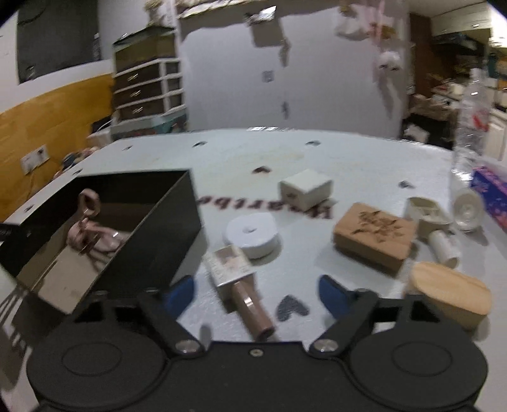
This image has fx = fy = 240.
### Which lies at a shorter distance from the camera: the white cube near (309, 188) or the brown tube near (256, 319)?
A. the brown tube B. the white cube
A

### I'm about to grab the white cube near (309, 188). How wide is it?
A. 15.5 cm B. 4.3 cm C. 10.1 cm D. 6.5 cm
D

